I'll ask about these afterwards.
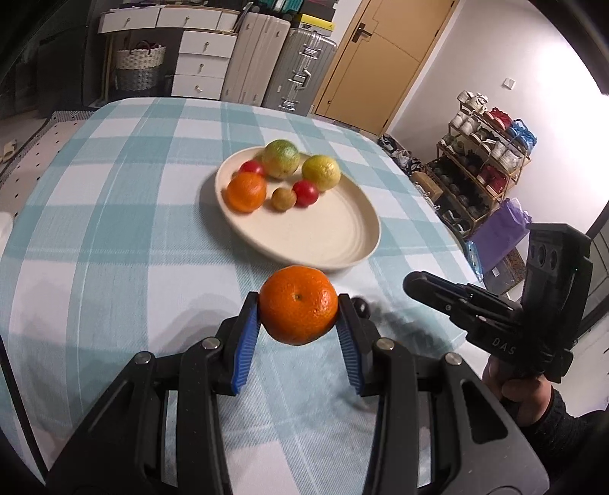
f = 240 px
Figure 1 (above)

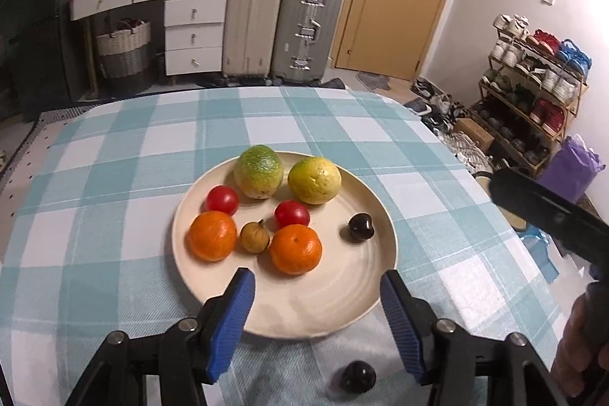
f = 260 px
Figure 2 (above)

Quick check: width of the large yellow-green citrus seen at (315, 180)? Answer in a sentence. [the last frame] The breadth of the large yellow-green citrus seen at (315, 180) is about 1.9 in.
